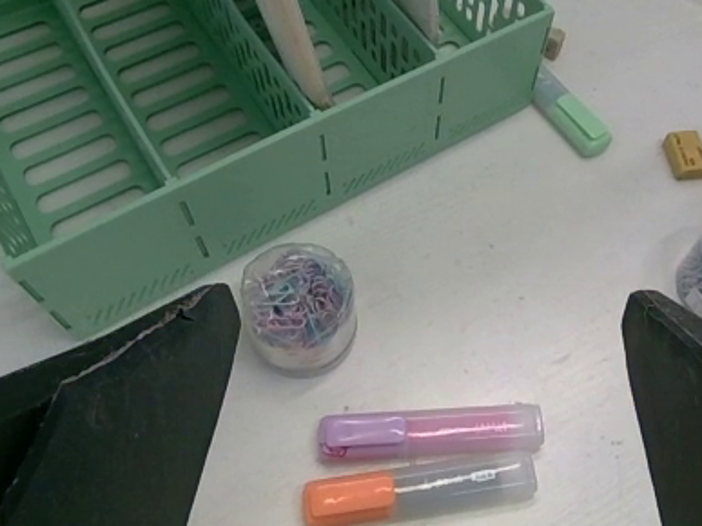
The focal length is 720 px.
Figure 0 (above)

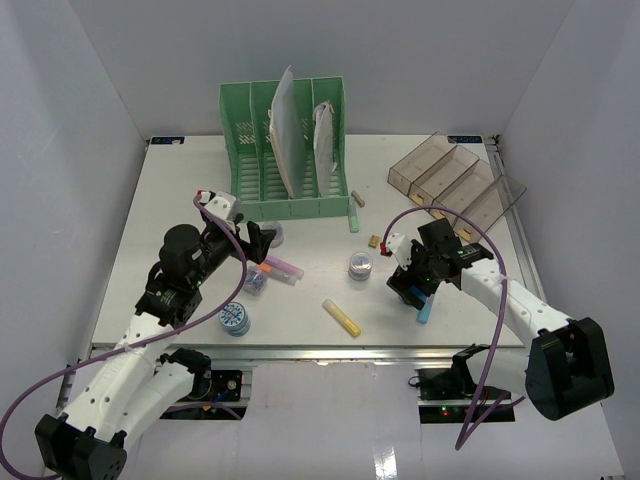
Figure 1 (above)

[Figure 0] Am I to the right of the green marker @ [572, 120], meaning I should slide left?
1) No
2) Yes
1) No

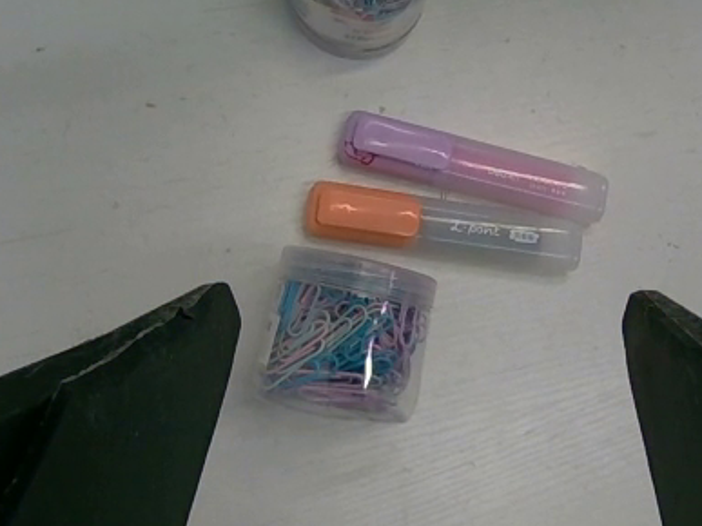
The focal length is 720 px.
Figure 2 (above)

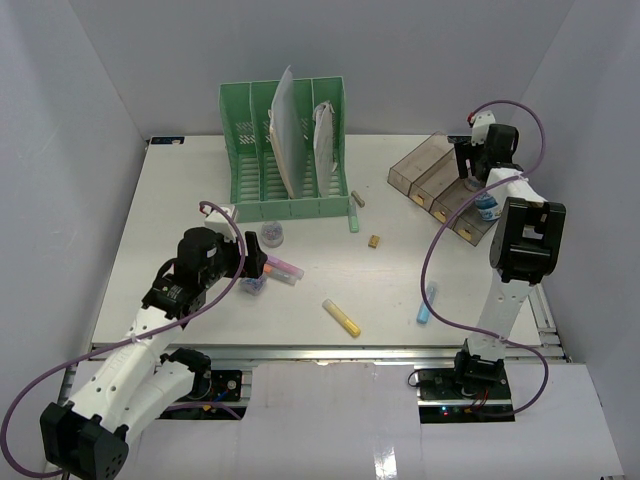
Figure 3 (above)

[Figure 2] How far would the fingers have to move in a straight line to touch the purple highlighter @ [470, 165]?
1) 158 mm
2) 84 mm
1) 158 mm

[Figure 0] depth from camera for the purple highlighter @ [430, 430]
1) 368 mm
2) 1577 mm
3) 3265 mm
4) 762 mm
1) 368 mm

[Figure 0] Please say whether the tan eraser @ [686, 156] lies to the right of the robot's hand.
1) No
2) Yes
2) Yes

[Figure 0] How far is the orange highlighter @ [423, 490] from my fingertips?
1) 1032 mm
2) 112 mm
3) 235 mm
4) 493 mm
3) 235 mm

